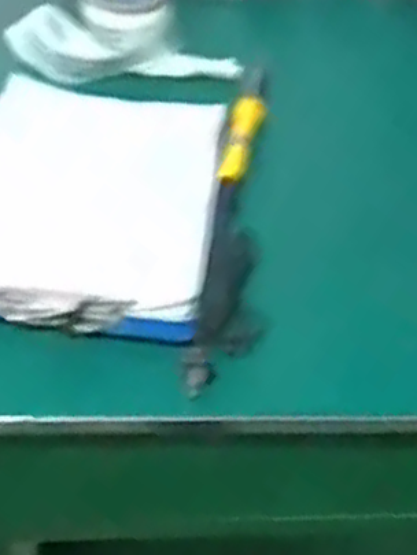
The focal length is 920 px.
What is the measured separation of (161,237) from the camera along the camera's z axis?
81.1 centimetres

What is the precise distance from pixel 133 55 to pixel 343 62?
223 millimetres

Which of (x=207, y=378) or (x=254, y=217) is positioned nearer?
(x=207, y=378)

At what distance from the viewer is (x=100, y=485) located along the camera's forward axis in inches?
29.39

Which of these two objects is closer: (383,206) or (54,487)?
(54,487)

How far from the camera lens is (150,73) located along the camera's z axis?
1021 mm

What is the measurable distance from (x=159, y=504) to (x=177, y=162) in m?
0.319

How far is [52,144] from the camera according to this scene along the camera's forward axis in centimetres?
89.6

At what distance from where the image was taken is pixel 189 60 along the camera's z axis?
3.396 feet

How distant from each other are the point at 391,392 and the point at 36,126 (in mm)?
420

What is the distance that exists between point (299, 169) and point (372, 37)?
0.261 metres

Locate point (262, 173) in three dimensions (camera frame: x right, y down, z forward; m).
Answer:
(0.051, -0.096, 0.877)

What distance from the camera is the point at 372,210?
2.749ft

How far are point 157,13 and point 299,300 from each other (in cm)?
41.3

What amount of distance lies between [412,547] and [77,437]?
745 millimetres

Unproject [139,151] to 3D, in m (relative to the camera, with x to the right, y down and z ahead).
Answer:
(-0.064, -0.116, 0.896)

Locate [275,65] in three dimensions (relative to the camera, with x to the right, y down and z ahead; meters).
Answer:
(0.074, -0.228, 1.037)

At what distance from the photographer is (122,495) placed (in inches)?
30.02

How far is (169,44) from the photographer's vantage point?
1043 millimetres

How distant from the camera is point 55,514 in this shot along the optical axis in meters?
0.758

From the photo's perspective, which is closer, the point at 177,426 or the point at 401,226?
the point at 177,426
